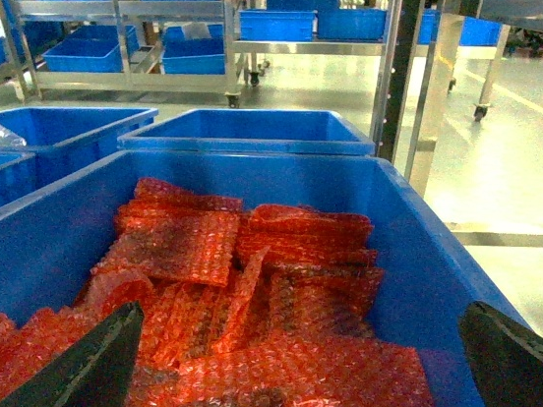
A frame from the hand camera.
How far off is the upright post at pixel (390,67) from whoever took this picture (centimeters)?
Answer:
I'd say 72.8 centimeters.
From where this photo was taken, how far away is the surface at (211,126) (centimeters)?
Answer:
The surface at (211,126) sits about 97.0 centimeters away.
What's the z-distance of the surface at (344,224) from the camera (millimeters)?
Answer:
I'd say 432 millimeters.
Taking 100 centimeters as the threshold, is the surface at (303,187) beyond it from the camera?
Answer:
No
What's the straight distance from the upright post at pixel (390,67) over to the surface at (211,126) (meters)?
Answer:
About 0.438 meters, straight-line.
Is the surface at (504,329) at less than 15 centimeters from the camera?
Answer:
Yes
